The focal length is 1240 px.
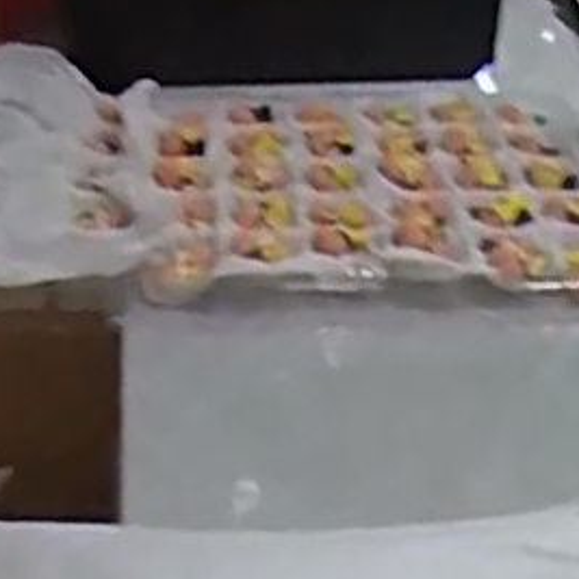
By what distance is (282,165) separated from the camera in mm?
772

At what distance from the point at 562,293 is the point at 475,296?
48 millimetres

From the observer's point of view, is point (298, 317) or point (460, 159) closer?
point (298, 317)

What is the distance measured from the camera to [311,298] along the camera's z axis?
67.1cm

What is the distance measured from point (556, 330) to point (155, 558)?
297mm

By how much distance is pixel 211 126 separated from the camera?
2.665 ft

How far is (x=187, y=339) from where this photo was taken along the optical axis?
0.662m

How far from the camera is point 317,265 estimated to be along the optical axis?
67.2 cm

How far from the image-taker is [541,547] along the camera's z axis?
485mm

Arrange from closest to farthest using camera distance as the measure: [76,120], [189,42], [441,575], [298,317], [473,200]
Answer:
[441,575]
[298,317]
[473,200]
[76,120]
[189,42]

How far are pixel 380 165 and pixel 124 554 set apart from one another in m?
0.376

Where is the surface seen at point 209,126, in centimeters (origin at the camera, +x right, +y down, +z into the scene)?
(-5.3, -10.7, 81.1)

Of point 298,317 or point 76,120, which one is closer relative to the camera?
point 298,317

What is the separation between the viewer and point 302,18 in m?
0.921

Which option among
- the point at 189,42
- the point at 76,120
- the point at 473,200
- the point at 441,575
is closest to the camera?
the point at 441,575

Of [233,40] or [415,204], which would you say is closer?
[415,204]

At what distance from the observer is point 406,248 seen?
683mm

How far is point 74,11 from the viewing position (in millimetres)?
885

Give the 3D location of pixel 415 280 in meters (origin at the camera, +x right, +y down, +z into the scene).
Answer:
(0.068, -0.005, 0.680)

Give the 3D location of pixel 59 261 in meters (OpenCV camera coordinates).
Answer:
(-0.119, -0.015, 0.641)

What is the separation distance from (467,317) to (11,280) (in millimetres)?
244

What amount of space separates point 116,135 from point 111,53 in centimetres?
13.5

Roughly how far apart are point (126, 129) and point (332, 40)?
0.676ft
